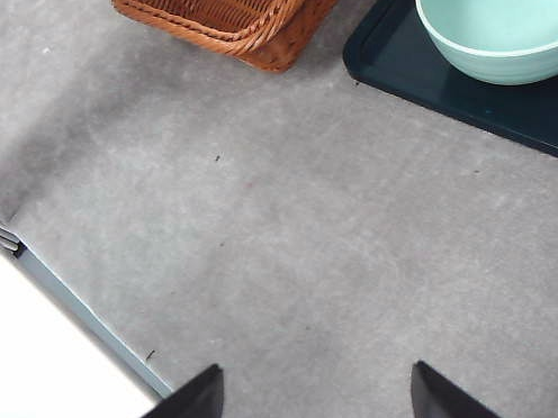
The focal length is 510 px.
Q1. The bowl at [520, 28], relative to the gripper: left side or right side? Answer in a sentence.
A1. The bowl at [520, 28] lies to the gripper's right.

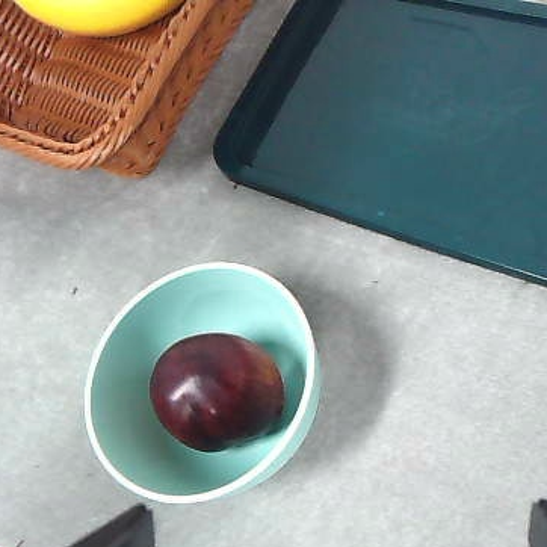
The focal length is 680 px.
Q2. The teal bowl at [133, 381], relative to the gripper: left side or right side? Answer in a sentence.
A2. The teal bowl at [133, 381] lies to the gripper's left.

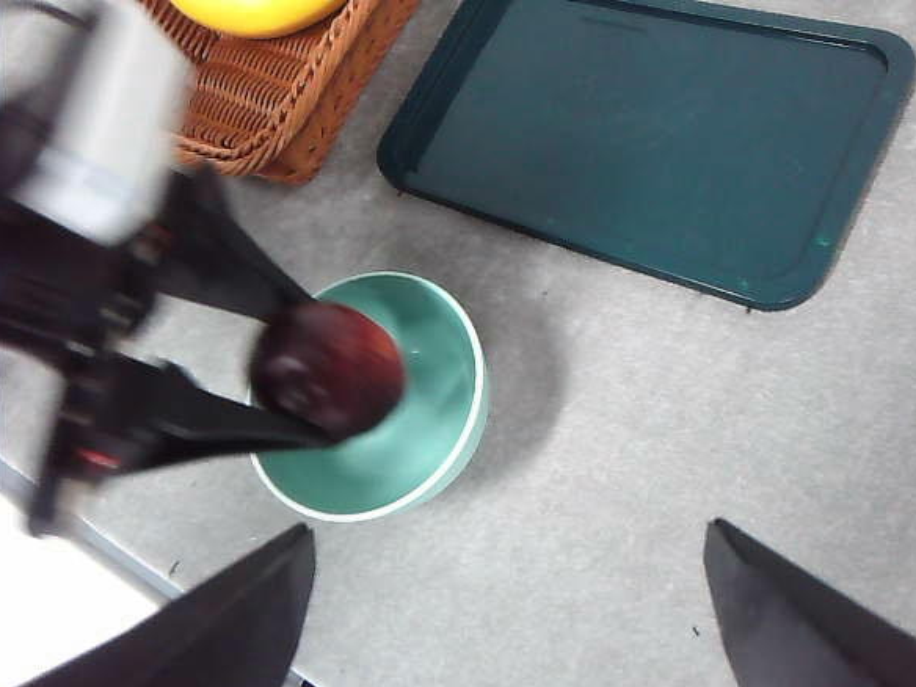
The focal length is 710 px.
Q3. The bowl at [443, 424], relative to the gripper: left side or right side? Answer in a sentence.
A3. The bowl at [443, 424] lies to the gripper's left.

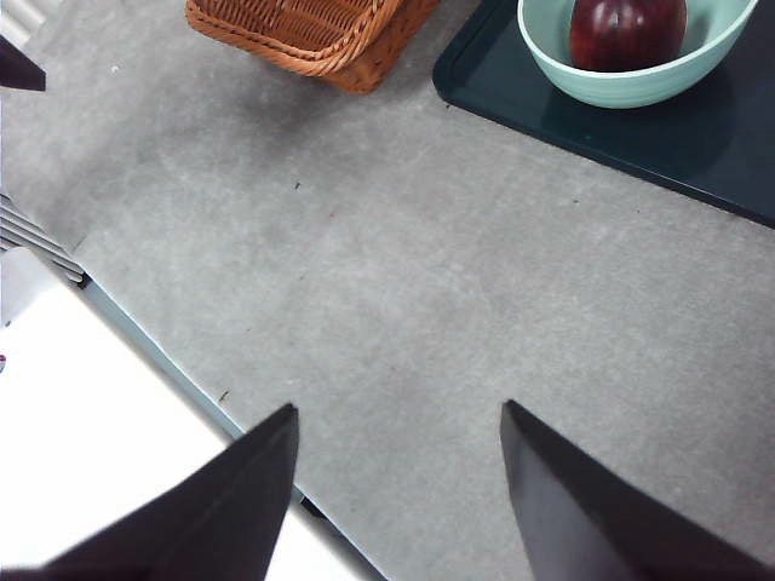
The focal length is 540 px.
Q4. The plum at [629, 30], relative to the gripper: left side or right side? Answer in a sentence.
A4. The plum at [629, 30] lies to the gripper's right.

